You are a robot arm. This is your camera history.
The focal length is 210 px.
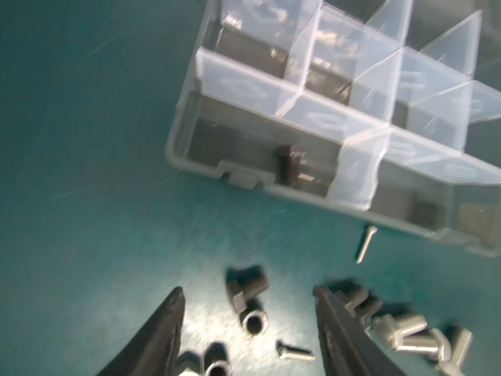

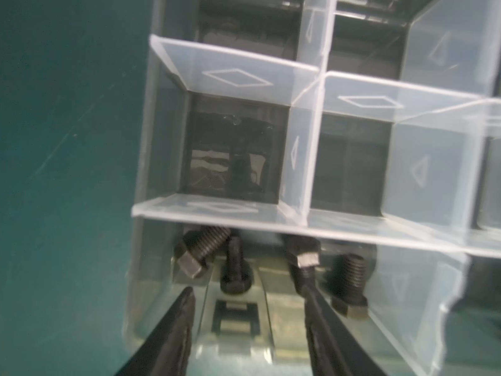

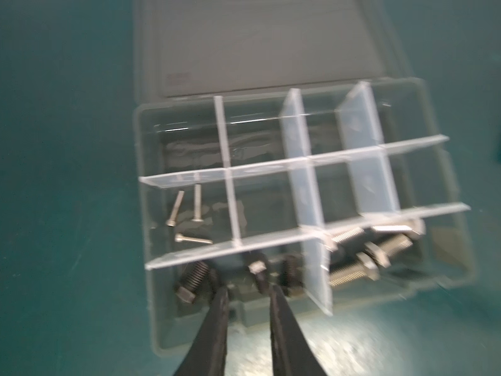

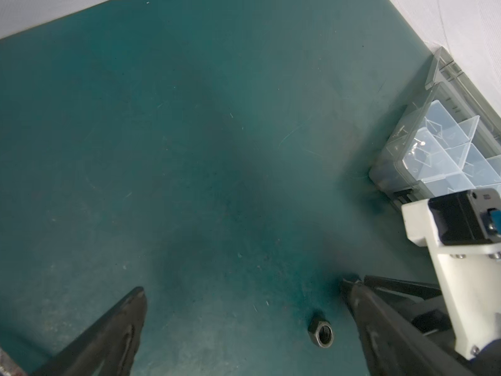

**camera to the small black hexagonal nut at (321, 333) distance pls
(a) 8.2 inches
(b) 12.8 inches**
a

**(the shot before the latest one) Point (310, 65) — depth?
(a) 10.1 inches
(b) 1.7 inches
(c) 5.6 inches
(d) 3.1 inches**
a

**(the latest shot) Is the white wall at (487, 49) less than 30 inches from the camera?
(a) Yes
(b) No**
a

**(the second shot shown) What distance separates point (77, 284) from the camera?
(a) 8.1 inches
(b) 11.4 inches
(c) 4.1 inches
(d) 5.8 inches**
d

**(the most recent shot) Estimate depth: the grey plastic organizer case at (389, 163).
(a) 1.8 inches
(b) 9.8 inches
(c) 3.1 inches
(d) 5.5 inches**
b

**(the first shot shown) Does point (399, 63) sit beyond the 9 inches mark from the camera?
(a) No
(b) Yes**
a

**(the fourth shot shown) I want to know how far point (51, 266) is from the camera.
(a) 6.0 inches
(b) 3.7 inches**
a

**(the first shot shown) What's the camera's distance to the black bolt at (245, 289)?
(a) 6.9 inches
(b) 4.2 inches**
a

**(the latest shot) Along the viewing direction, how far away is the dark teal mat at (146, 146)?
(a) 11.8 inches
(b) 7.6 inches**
b

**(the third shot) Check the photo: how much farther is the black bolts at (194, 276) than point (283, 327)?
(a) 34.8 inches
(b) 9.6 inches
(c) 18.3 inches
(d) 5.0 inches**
d

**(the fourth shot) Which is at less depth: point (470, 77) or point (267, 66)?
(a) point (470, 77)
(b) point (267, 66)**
b

